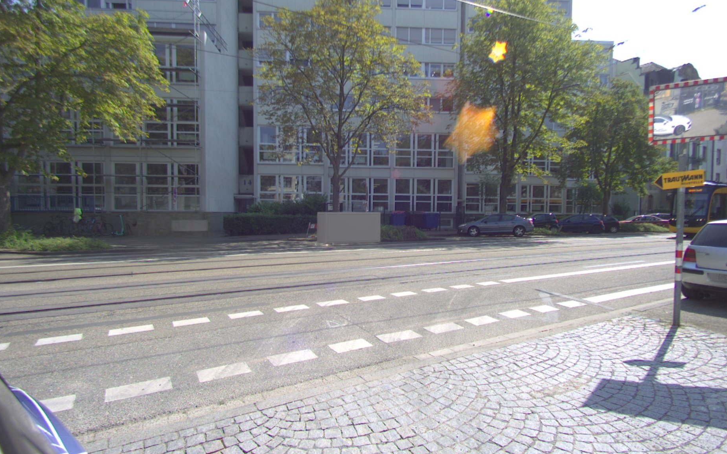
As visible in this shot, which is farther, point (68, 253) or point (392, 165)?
point (392, 165)

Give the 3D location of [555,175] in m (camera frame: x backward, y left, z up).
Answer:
(-33.68, -16.33, 4.28)

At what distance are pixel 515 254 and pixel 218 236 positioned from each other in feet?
51.5

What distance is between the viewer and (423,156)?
1481 inches

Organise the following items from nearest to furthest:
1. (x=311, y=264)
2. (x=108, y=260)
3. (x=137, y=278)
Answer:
(x=137, y=278) < (x=311, y=264) < (x=108, y=260)

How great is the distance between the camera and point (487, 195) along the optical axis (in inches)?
1352

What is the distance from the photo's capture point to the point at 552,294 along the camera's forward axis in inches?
278

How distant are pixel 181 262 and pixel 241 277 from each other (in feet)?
10.2

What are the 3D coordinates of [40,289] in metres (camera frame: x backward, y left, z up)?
(-6.64, 5.49, -1.04)

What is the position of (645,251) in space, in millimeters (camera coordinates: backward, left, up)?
(-15468, -10990, -922)

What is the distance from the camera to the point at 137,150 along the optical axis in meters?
23.2

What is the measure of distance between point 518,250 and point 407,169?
1885 centimetres

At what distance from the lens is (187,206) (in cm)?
2362

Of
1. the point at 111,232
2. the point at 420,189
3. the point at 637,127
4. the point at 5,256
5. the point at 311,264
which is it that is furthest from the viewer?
the point at 420,189

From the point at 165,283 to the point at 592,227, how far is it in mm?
30257

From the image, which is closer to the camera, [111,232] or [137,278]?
[137,278]

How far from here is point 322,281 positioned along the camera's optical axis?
305 inches

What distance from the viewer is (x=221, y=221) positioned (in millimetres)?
27036

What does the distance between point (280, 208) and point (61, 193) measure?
13.0 m

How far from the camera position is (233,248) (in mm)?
15184

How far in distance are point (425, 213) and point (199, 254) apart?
19856 millimetres

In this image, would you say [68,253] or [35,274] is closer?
[35,274]

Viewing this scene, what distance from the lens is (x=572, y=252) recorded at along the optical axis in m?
14.8
